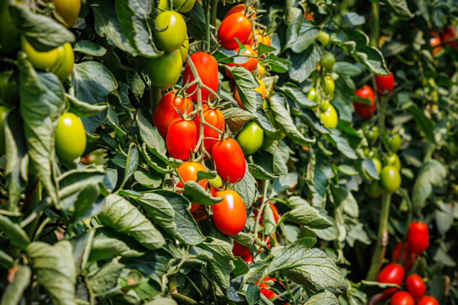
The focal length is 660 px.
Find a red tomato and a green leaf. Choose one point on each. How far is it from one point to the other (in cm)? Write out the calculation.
Red tomato: pixel (204, 74), depth: about 101.4 cm
Green leaf: pixel (130, 222), depth: about 84.1 cm
Difference in the image plane: about 22.6 cm
Depth difference = 101.4 - 84.1 = 17.3 cm
Total distance = sqrt(difference in the image plane^2 + depth difference^2) = sqrt(22.6^2 + 17.3^2) = 28.5 cm
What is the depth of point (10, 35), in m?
0.762
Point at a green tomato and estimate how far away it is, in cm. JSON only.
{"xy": [70, 137], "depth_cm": 79.2}
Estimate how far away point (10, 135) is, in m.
0.759
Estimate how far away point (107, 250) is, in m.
0.823
